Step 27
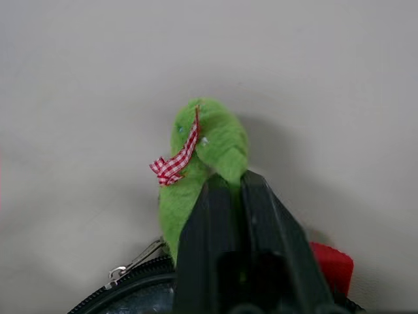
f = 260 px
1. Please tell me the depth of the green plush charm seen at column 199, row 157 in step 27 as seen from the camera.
about 97 millimeters
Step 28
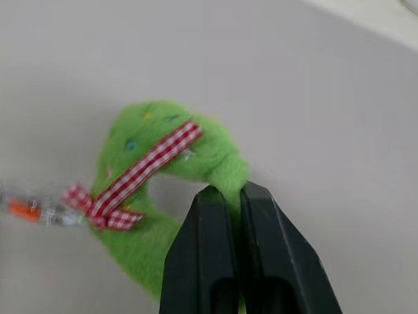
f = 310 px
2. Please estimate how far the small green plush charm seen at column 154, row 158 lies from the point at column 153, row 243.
about 27 millimeters
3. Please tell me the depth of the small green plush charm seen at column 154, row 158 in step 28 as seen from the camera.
about 98 millimeters
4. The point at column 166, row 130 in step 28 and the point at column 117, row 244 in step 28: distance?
about 41 millimeters
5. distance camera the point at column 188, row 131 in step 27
about 102 millimeters
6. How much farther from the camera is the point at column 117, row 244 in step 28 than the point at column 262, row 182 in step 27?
23 millimeters
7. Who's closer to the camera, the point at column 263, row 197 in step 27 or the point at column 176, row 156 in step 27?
the point at column 263, row 197 in step 27
